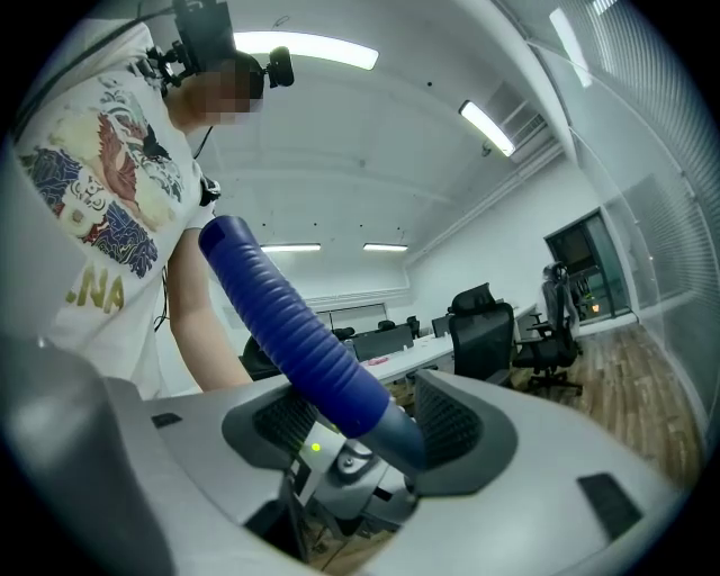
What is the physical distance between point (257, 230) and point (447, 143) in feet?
13.380

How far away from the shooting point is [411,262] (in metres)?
5.328

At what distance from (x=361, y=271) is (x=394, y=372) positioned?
4.121 meters

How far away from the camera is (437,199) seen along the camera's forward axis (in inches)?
137.54

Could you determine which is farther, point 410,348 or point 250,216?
point 250,216

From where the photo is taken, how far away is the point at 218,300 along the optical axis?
3352 millimetres

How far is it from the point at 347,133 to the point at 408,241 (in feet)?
12.164

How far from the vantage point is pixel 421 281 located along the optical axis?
5.065 metres

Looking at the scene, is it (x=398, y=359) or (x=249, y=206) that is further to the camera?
(x=249, y=206)

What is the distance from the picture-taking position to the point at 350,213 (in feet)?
11.536

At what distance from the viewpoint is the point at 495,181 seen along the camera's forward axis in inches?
101.84

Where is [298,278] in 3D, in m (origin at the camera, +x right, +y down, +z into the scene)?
(-1.761, -0.318, 4.325)

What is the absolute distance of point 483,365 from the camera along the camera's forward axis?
0.942 metres

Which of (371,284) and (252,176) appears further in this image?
(371,284)

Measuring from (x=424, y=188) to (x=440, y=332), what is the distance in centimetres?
289.9

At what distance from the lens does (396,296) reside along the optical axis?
17.891 feet

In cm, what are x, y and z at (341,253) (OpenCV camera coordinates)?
(-69.4, -108.2, 489.6)
